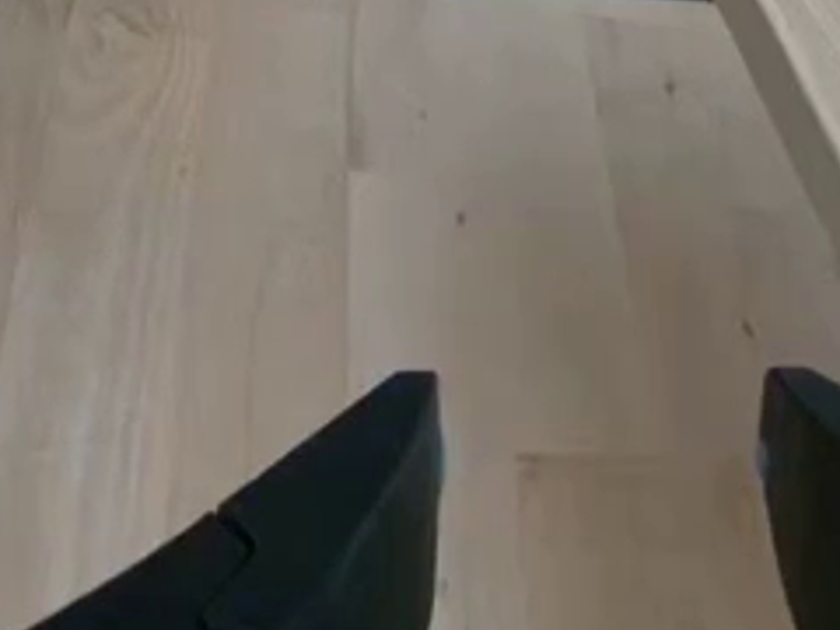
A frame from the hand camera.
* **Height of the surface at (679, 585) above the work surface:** 0.0 centimeters
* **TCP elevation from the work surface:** 18.6 centimeters
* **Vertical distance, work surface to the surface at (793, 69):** 14.6 centimeters
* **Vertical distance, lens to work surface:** 27.6 centimeters
